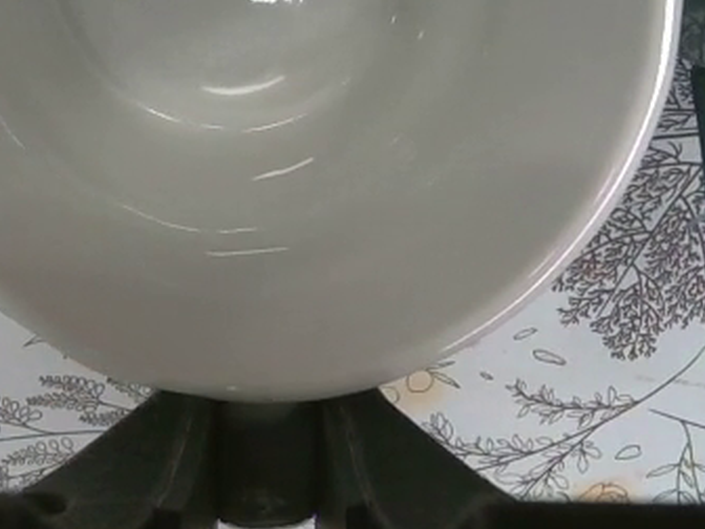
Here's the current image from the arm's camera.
Operator: Ranking the point at (51, 297) and the point at (649, 347) by distance from the camera, which comes out farther?
Robot: the point at (649, 347)
Operator: Depth estimate for the point at (647, 452), please.
Robot: 228 mm
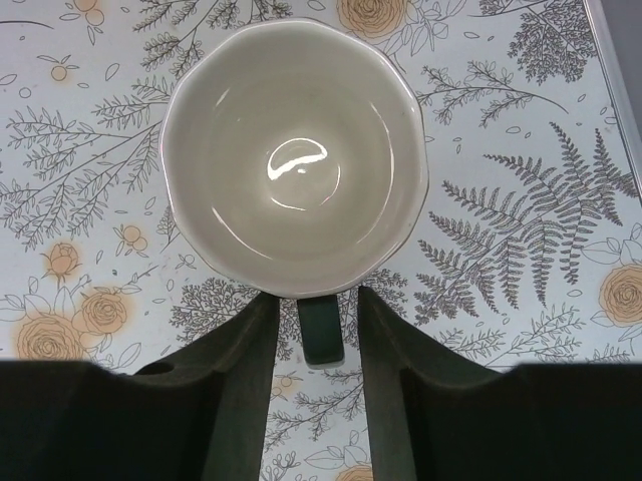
Operator: Ranking the point at (462, 110) and the point at (364, 178) by distance from the camera, which comes out farther?
Robot: the point at (462, 110)
Operator: Depth estimate for the point at (145, 148), please.
Robot: 226 mm
